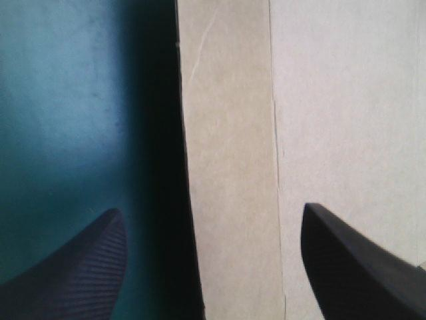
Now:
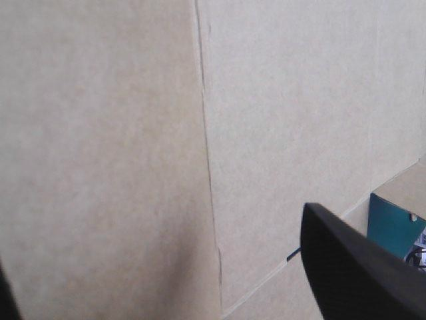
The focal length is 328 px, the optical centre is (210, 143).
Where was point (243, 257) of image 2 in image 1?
[302, 304]
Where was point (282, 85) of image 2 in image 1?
[332, 180]
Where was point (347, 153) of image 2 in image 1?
[391, 229]
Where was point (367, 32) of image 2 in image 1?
[403, 137]
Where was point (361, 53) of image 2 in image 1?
[399, 152]
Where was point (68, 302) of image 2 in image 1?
on the gripper
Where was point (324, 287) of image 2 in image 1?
on the gripper
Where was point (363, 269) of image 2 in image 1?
on the gripper
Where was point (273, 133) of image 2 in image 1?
hidden
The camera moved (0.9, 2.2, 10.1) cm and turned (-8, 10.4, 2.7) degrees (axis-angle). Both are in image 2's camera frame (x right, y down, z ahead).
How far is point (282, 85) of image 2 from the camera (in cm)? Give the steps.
In image 1: (332, 180)
Lens distortion: small
Without the rotation = (332, 180) rotated by (8, -10.4, -2.7) degrees = (268, 129)
Disparity in y = 129 - 85 = 44 px
Pixels from centre = 129 - 143 = -14 px
Depth = (focal length * move down - pixels from centre * move ahead) / disparity = (328 * 2.2 - (-14) * 10.1) / 44 = (721.6 - (-141.4)) / 44 = 863 / 44 = 19.6 cm
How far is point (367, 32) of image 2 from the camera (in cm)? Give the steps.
In image 1: (403, 137)
Lens distortion: small
Without the rotation = (403, 137) rotated by (8, -10.4, -2.7) degrees = (330, 86)
Disparity in y = 86 - 32 = 54 px
Pixels from centre = 86 - 143 = -57 px
Depth = (focal length * move down - pixels from centre * move ahead) / disparity = (328 * 2.2 - (-57) * 10.1) / 54 = (721.6 - (-575.7)) / 54 = 1297.3 / 54 = 24.0 cm
